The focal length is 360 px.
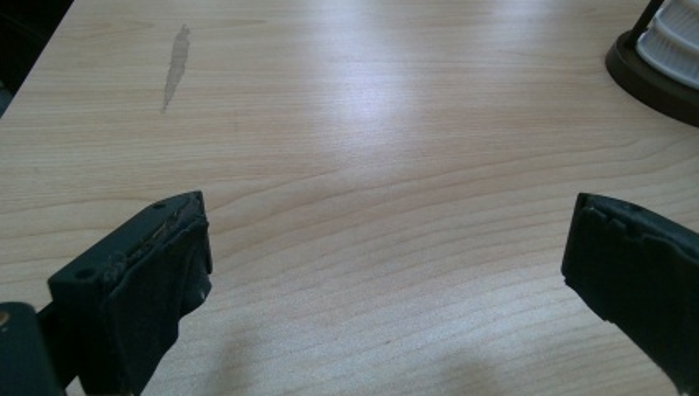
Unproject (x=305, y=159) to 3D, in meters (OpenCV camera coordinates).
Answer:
(-0.019, -0.017, 0.161)

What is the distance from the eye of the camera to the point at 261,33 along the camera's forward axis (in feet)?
0.762

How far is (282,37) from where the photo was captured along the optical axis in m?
0.231

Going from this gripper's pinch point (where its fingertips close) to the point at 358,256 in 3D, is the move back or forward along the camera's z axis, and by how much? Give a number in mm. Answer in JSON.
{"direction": "forward", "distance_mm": 18}

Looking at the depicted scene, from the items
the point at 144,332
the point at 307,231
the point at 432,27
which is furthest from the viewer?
the point at 432,27

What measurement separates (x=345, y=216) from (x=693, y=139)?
19.8 centimetres

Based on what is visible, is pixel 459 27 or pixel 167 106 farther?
pixel 459 27

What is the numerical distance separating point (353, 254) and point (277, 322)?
35 millimetres

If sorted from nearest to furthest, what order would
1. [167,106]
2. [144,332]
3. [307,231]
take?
[144,332]
[307,231]
[167,106]

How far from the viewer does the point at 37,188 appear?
14.0 cm

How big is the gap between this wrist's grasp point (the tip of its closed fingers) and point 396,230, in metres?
0.028

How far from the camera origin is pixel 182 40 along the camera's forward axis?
22.0 centimetres

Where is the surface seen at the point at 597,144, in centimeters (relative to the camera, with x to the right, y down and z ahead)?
(12.9, -2.7, 18.3)

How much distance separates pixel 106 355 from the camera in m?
0.056

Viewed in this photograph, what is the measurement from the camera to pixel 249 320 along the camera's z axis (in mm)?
113

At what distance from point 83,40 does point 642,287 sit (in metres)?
0.282

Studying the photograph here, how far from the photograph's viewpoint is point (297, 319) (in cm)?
11.4

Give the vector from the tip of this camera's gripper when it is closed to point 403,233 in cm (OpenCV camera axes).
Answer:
(1.1, 0.7, 2.6)

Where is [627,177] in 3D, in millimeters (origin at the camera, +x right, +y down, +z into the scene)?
(133, -9, 168)

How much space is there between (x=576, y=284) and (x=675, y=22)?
0.213m

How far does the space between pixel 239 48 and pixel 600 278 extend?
0.216 m

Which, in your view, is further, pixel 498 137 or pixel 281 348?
pixel 498 137

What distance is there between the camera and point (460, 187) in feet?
0.512

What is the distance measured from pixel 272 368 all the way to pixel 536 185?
5.24 inches

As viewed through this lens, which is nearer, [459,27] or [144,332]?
[144,332]

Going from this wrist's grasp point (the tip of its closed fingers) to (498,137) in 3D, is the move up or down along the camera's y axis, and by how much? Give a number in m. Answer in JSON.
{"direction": "up", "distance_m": 0.037}

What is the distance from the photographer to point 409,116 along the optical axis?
0.186 m
